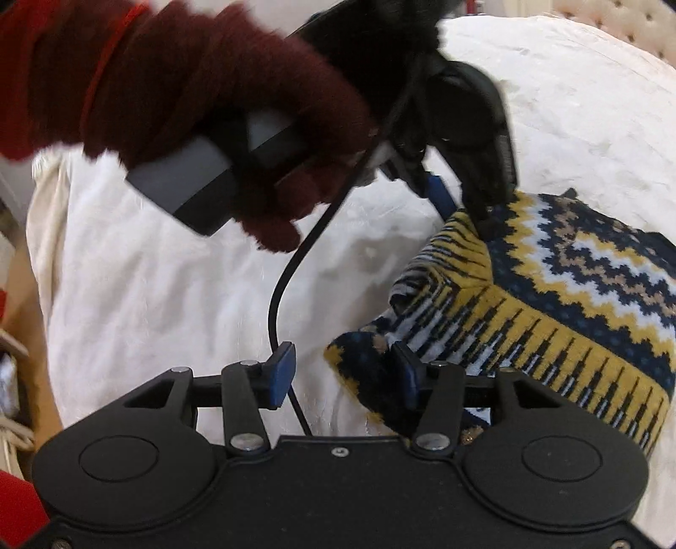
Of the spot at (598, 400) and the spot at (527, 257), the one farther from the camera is the spot at (527, 257).
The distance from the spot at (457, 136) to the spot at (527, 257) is 9.9 cm.
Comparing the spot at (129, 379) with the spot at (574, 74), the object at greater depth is the spot at (574, 74).
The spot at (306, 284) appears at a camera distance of 24.2 cm.
